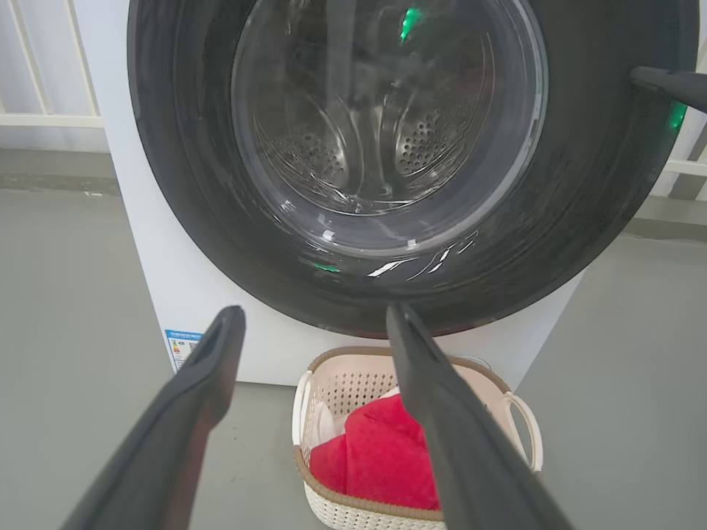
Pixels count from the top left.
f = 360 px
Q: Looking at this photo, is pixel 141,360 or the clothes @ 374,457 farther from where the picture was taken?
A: Farther: pixel 141,360
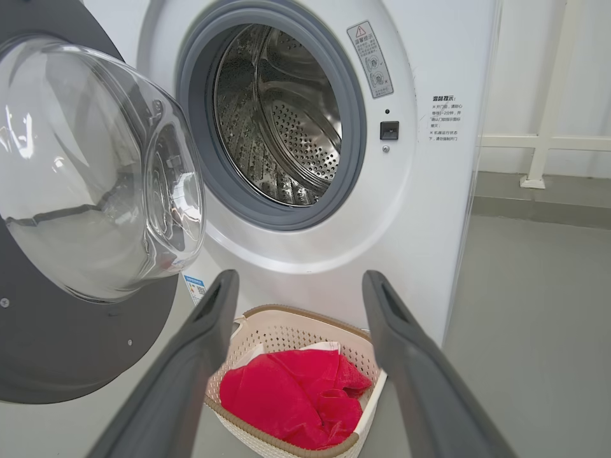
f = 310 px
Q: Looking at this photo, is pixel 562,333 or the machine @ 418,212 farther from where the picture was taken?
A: Farther: pixel 562,333
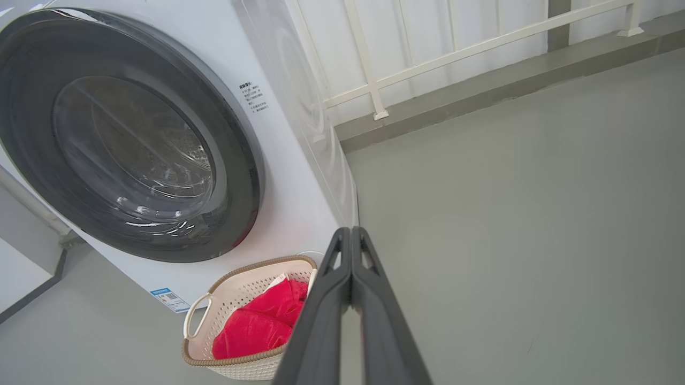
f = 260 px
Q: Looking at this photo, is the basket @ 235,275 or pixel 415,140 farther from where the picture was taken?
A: Farther: pixel 415,140
